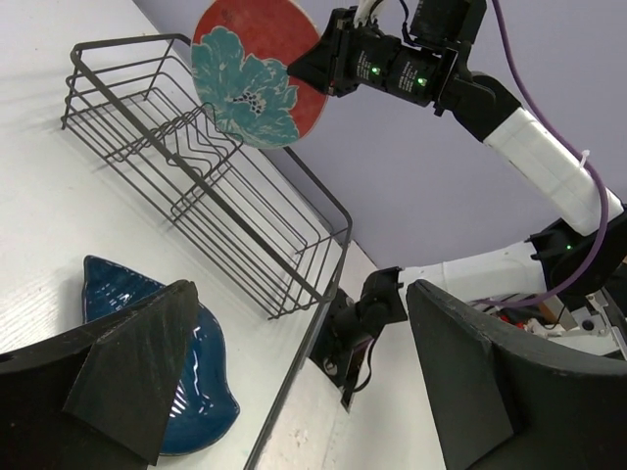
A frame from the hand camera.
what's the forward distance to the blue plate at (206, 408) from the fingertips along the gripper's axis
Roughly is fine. The remaining forward travel before the fingers are even with the blue plate at (206, 408) is 1 in.
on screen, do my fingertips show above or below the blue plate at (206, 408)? In the image, the fingertips are above the blue plate at (206, 408).
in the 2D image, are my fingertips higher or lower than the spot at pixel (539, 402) In the 2D image, the fingertips appear higher than the spot at pixel (539, 402).
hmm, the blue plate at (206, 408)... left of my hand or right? Relative to my fingers, the blue plate at (206, 408) is on my left.
